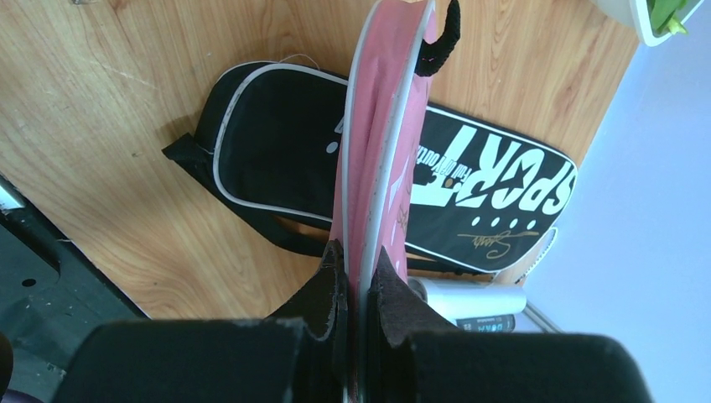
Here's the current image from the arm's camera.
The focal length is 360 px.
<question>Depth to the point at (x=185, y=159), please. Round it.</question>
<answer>I'd estimate 21 centimeters.</answer>
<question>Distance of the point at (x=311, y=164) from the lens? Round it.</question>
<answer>About 28 centimeters from the camera.</answer>
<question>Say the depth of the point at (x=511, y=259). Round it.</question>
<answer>It's about 69 centimeters away.</answer>
